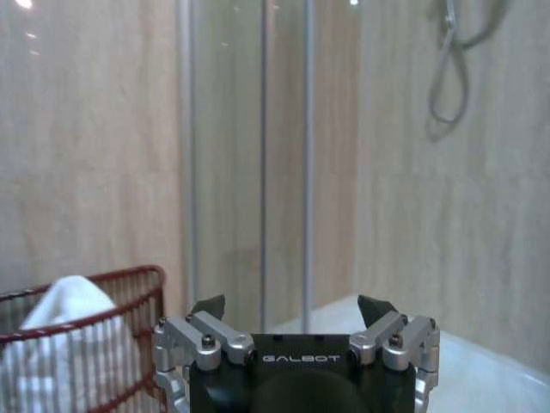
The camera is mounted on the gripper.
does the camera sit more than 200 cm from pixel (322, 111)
no
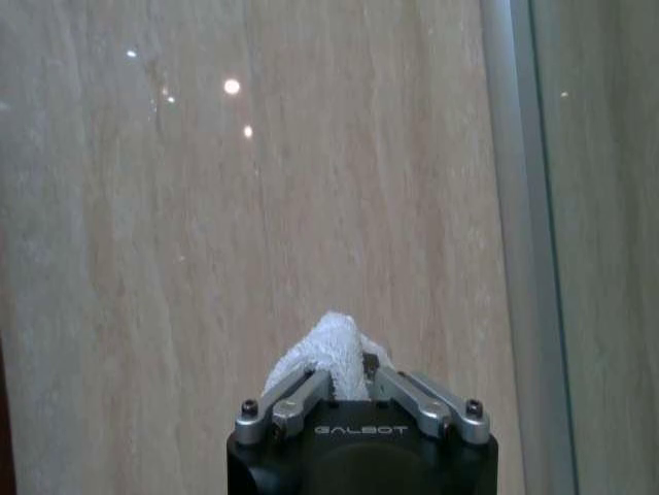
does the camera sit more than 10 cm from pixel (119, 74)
yes
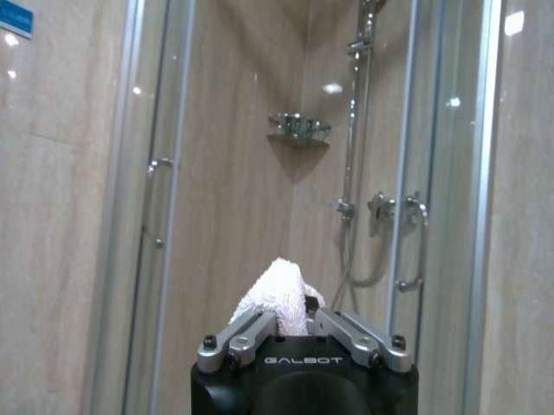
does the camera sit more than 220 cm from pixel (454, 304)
no
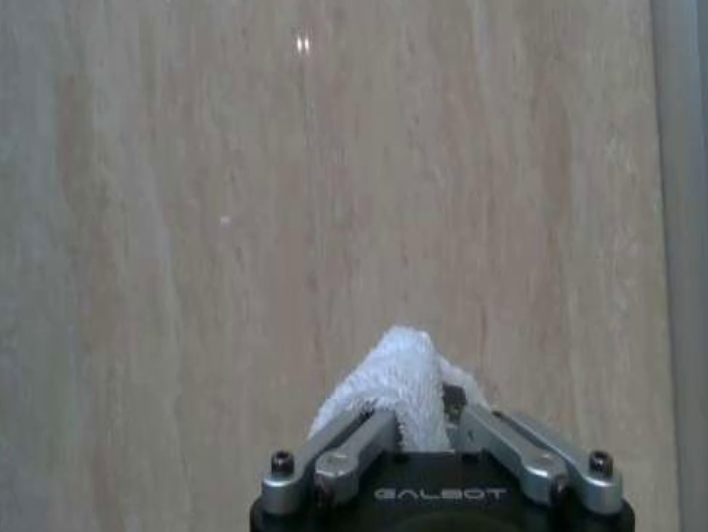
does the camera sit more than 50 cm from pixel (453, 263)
no
